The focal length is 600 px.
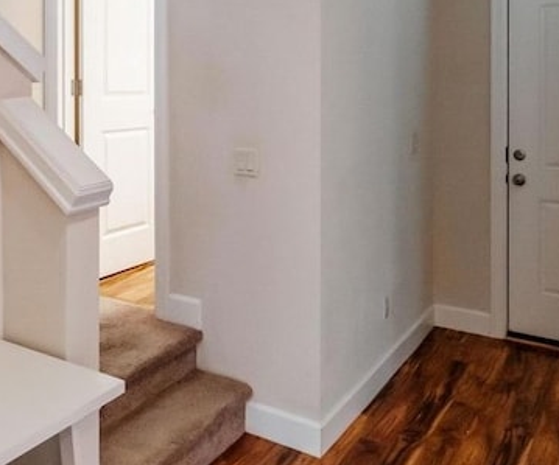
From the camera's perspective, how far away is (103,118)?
356 centimetres

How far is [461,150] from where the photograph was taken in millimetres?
3303

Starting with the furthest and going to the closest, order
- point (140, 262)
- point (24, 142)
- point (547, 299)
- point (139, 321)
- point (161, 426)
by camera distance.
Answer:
point (140, 262), point (547, 299), point (139, 321), point (161, 426), point (24, 142)

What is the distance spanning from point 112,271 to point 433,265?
1901mm

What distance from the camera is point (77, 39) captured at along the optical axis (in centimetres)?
333

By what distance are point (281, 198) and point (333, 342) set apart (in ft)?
2.04

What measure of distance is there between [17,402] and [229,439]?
1.18m

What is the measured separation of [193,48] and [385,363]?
1689 millimetres

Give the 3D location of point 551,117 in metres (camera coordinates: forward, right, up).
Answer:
(3.00, 1.44, 0.60)

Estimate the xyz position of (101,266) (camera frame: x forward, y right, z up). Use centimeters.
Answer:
(360, -103, -19)

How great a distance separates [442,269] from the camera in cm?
348

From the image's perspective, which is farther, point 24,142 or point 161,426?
point 161,426

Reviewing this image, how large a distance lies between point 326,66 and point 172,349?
1.27 meters

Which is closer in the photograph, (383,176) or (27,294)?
(27,294)

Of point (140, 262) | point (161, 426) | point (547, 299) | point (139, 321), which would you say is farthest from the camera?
point (140, 262)

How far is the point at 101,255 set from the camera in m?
3.57

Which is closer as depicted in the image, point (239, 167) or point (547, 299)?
point (239, 167)

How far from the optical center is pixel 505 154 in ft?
10.4

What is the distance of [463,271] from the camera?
11.2ft

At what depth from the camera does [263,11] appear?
88.6 inches

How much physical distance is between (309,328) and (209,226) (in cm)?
60

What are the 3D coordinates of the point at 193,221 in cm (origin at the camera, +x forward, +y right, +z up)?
(258, -36, 5)

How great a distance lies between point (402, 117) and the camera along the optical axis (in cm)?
292
